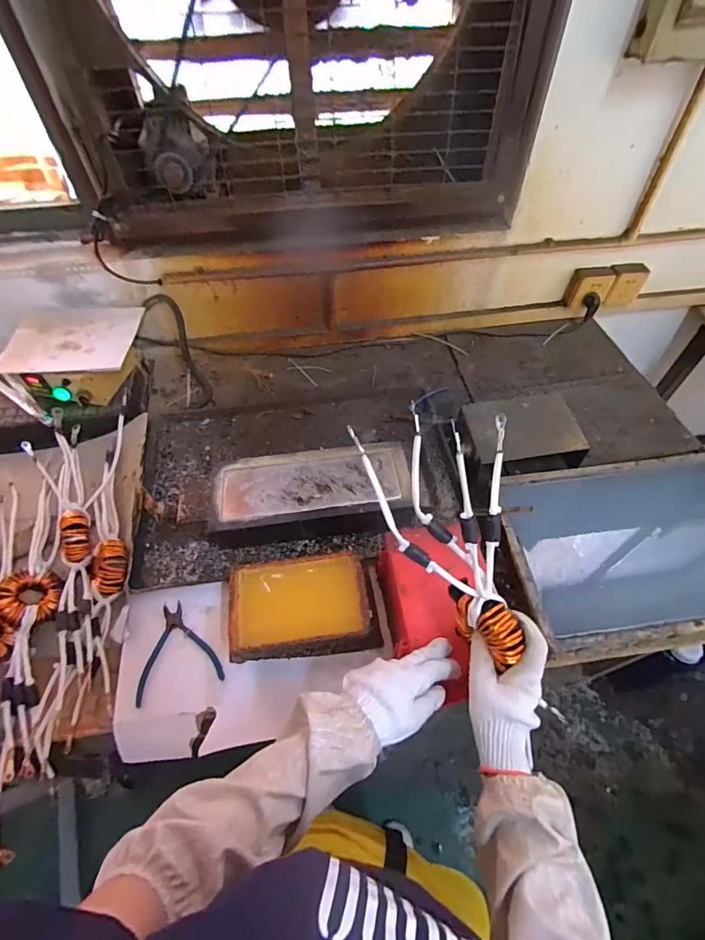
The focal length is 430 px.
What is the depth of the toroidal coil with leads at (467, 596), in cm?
47.1
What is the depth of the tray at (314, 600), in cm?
67.0
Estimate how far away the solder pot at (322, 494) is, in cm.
77.9
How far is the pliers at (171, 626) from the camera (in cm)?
67.0
